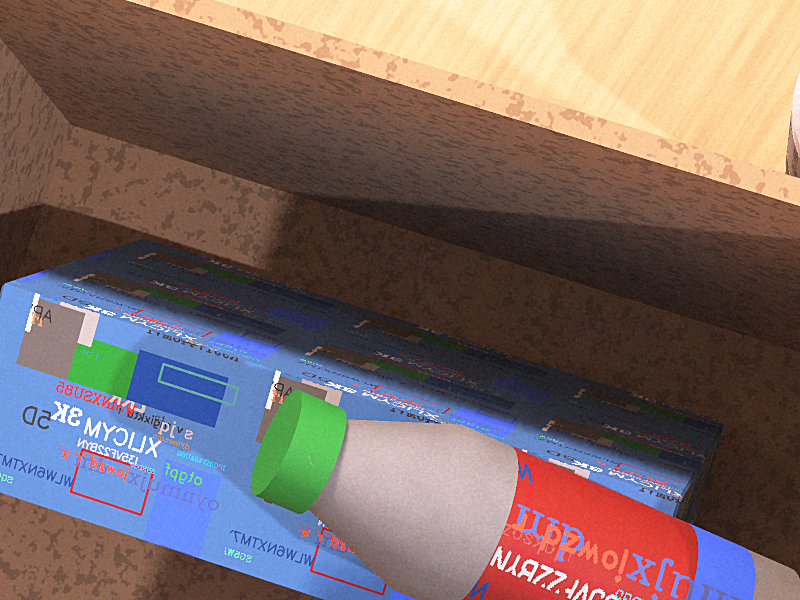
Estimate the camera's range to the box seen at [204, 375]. 0.899 meters.
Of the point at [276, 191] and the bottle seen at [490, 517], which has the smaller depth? The bottle seen at [490, 517].
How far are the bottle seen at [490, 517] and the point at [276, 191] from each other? 0.253 meters.
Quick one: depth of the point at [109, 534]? 1.055 meters.
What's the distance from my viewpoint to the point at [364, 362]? 0.947 meters.
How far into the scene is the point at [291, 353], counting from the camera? 0.927 meters.
